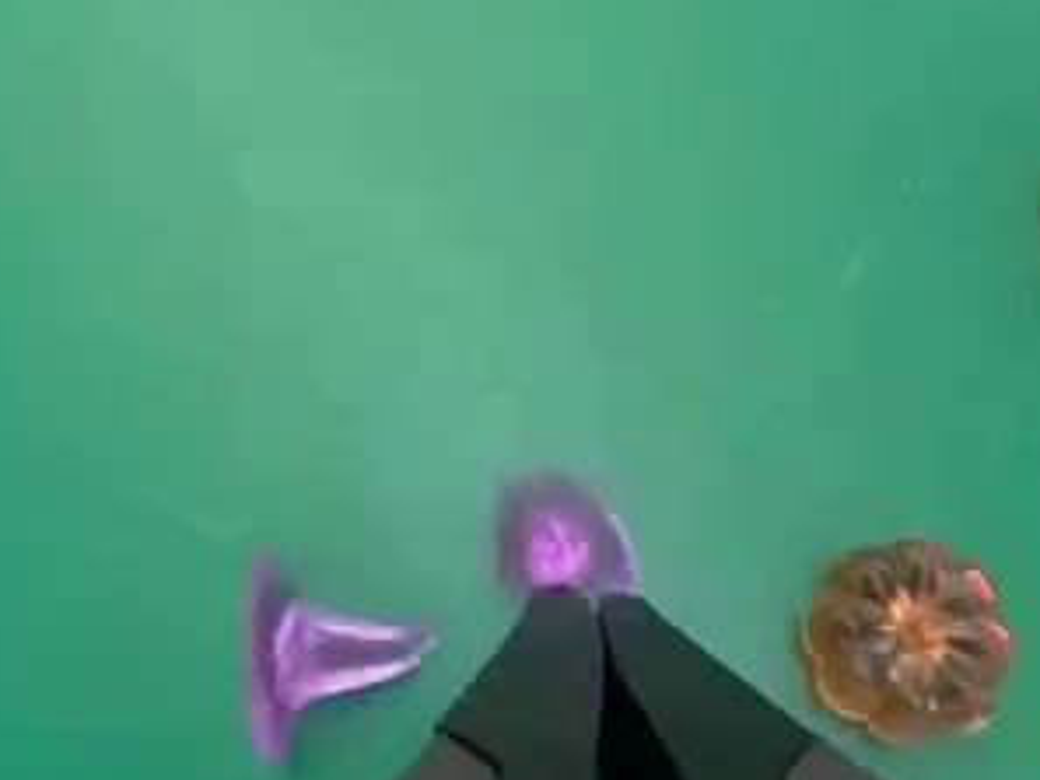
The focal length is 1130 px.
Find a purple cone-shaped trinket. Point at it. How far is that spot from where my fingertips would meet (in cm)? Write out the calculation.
Where the fingertips would meet: pixel (594, 643), depth: about 10.9 cm
Purple cone-shaped trinket: pixel (323, 652), depth: about 13.9 cm
Forward = object depth - fingertip depth = 13.9 - 10.9 = 3.0 cm
Right of the fingertips: about -3.0 cm
Down from the fingertips: about 0.6 cm
Distance = sqrt(forward^2 + right^2 + down^2) = sqrt(3.0^2 + (-3.0)^2 + 0.6^2) = 4.3 cm
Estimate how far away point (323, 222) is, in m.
0.159
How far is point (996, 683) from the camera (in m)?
0.134
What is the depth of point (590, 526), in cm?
14.4
